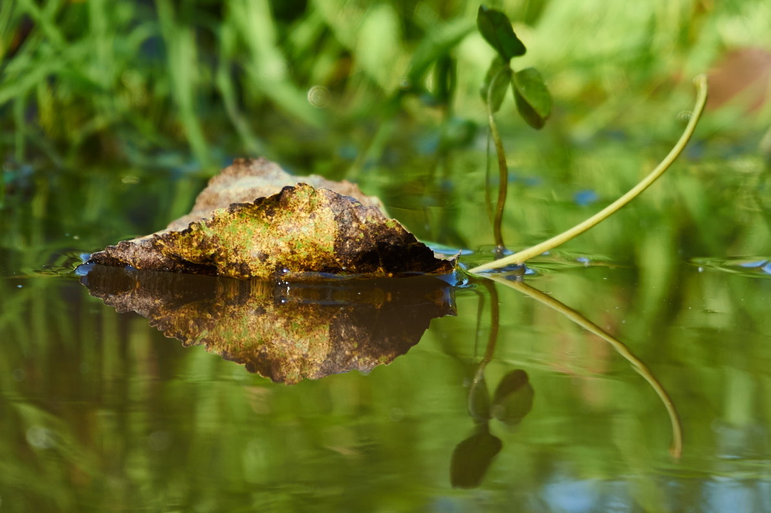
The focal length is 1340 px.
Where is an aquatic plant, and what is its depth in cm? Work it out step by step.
Location: (497, 91)
Endpoints: (502, 12), (502, 252)
Size in the image = 252 - 12 = 240 px
Physical size: about 3.6 cm
Depth = focal length * physical size / size in the image = 1340 * 3.6 / 240 = 20.1 cm
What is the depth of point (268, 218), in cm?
19.1
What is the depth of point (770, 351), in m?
0.168
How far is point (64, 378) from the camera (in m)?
0.154
